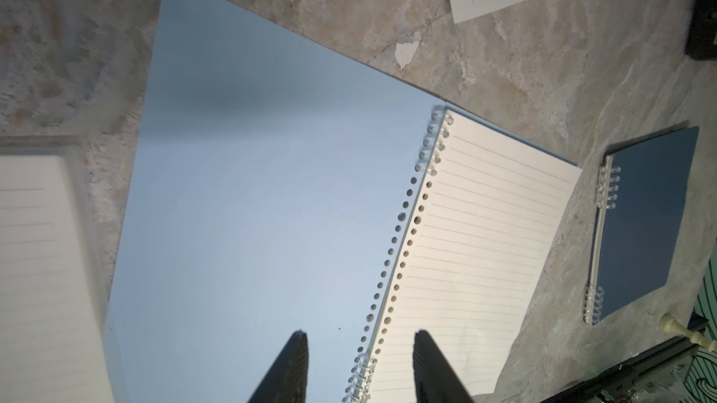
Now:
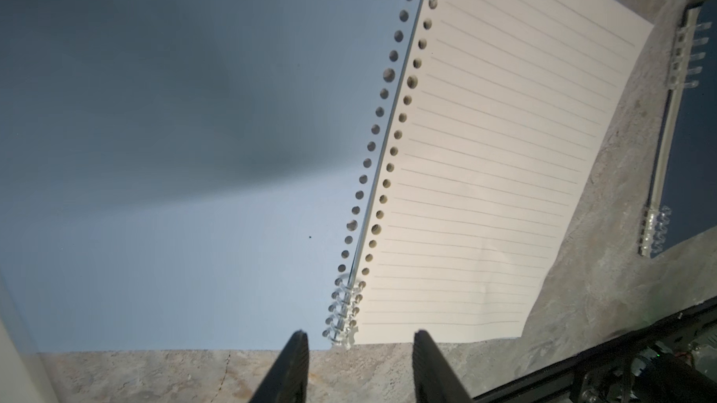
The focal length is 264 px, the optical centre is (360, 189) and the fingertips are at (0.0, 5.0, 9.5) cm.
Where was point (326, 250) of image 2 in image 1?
[349, 337]
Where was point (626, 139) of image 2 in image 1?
[569, 240]
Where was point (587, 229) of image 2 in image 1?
[543, 305]
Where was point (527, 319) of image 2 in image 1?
[498, 377]
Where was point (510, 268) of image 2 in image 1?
[485, 340]
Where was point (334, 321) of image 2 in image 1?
[351, 390]
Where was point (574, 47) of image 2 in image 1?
[528, 187]
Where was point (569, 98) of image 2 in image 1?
[526, 219]
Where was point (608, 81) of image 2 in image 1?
[553, 206]
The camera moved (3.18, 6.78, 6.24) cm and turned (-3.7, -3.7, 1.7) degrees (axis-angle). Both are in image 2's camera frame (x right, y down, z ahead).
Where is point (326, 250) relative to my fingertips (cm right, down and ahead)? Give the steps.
In image 1: (349, 337)
Lens distortion: small, but non-square pixels can throw off triangulation
Estimated depth ≈ 17.2 cm
Right of the camera ≈ -2.2 cm
Down from the camera ≈ 3.7 cm
Offset = (right, down, depth) - fingertips = (-2.2, 3.7, 17.2) - (0.0, 5.0, 9.5) = (-2.2, -1.3, 7.7) cm
Between the fingers? no
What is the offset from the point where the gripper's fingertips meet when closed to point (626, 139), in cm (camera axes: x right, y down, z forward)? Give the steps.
In image 1: (569, 240)
Lens distortion: small, but non-square pixels can throw off triangulation
Estimated depth ≈ 21.9 cm
Right of the camera ≈ 22.1 cm
Down from the camera ≈ -3.9 cm
Offset = (right, down, depth) - fingertips = (22.1, -3.9, 21.9) - (0.0, 5.0, 9.5) = (22.1, -8.9, 12.4) cm
Between the fingers? no
